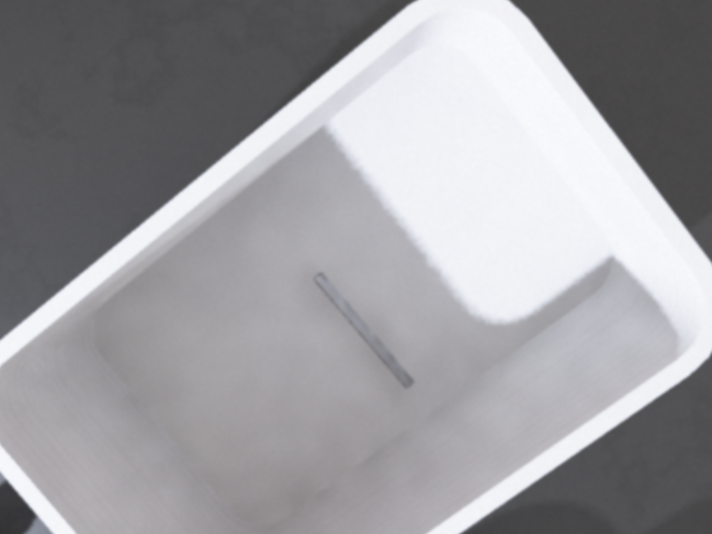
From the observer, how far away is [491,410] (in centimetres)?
23.3

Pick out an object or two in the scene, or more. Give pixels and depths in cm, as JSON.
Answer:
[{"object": "bin", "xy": [279, 388], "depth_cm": 26.8}]

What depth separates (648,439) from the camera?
26.9cm

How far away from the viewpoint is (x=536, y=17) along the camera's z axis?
0.25 metres

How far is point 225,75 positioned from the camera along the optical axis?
0.25 meters

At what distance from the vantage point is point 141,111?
256mm

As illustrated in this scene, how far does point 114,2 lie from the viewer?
251 millimetres

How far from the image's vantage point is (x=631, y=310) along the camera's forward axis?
22.6 centimetres

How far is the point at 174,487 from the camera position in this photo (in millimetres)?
254

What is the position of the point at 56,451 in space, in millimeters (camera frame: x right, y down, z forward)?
(-82, 51, 213)
